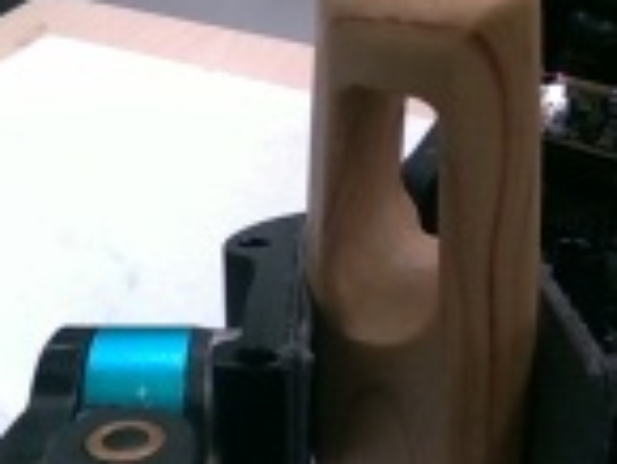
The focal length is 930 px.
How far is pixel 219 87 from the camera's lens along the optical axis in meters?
0.590

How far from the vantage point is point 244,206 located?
0.482 meters

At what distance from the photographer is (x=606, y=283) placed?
0.482 feet

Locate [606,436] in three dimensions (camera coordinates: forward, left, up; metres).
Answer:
(0.074, -0.024, -0.017)

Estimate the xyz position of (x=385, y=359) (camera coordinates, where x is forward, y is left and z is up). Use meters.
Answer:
(0.086, -0.007, -0.012)

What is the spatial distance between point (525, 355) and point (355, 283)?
0.056 feet

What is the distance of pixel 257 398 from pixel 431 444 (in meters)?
0.019

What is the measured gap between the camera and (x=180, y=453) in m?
0.069

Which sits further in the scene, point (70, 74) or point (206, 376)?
point (70, 74)

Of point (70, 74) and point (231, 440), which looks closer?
point (231, 440)

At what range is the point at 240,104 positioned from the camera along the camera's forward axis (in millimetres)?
570

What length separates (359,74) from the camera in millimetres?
78

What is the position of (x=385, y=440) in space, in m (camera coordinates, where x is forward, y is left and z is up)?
(0.089, -0.007, -0.020)

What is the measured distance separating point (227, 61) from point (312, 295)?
550mm

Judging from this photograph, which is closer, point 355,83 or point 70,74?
point 355,83

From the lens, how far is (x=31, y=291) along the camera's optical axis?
16.59 inches

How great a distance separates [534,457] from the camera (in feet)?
0.284

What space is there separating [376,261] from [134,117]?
1.594 feet

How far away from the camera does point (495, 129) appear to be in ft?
0.250

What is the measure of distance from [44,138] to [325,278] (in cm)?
47.3

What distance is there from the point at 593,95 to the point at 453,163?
0.283ft
